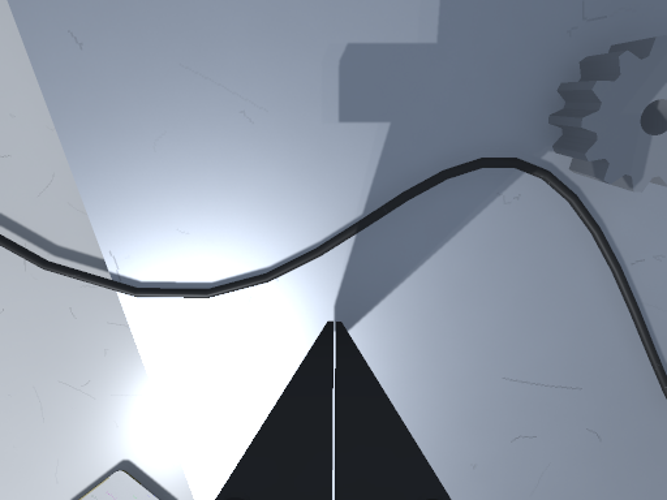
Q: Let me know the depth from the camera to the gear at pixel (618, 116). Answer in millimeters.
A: 132 mm.
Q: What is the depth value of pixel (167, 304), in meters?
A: It's 0.175 m away.
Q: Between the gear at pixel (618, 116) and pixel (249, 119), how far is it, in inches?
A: Straight line: 4.5 in.
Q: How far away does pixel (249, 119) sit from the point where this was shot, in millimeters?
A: Roughly 153 mm from the viewpoint.
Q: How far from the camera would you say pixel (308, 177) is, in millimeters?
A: Depth: 159 mm.
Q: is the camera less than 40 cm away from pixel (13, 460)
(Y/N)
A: Y.
